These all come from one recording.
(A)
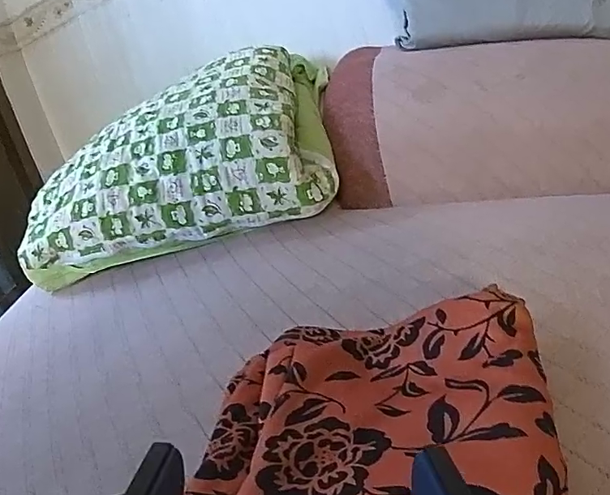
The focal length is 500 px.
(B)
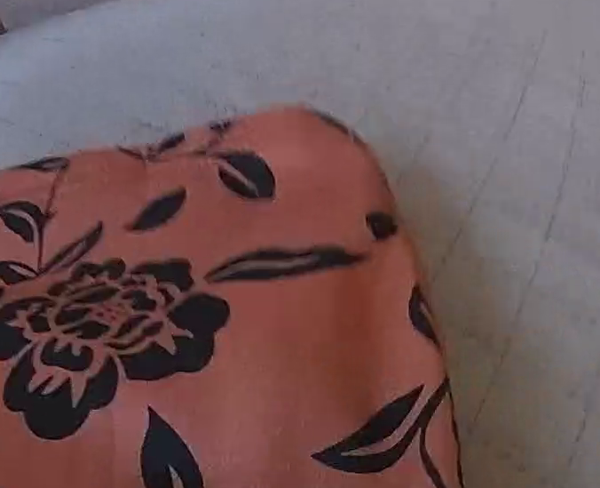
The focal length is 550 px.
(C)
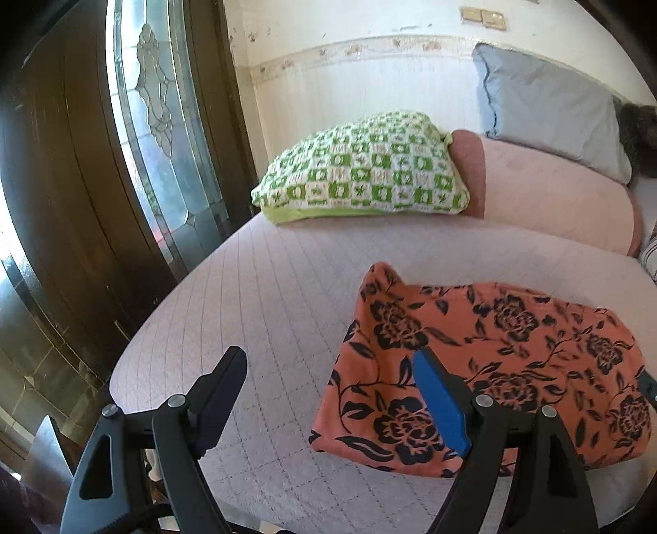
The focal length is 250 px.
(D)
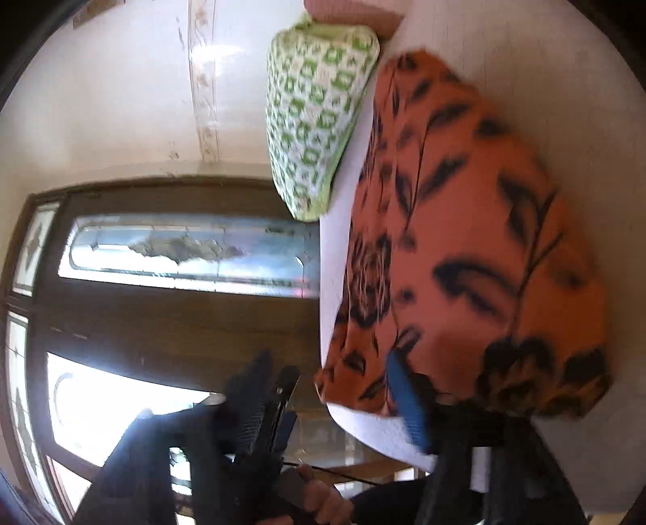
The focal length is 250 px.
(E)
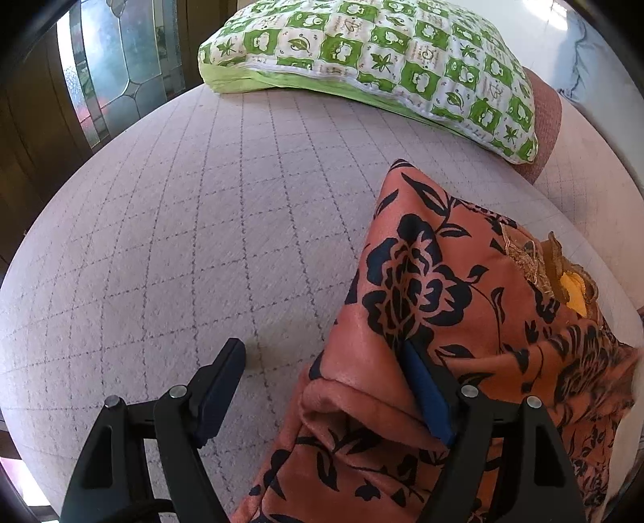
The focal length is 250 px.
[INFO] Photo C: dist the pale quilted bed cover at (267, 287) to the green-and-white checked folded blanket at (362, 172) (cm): 32.1
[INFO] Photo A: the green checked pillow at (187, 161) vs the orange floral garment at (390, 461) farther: green checked pillow
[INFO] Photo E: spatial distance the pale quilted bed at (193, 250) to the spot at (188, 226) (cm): 2.2
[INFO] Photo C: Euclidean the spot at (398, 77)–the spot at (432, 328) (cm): 90.4
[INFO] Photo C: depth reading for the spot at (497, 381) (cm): 19.5
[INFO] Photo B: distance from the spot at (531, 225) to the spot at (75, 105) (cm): 27.4
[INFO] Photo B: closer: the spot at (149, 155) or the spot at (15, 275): spot at (15, 275)
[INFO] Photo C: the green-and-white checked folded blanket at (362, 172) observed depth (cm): 51.8
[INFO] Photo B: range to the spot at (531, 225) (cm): 23.7
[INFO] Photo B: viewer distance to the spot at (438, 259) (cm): 22.0
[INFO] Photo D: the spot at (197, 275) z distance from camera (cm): 95.1
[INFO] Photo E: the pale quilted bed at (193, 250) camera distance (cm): 14.4
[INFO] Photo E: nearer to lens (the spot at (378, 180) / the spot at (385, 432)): spot at (385, 432)
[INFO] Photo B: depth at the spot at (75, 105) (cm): 32.9
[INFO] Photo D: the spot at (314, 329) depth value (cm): 100.1
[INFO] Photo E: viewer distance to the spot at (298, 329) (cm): 12.9
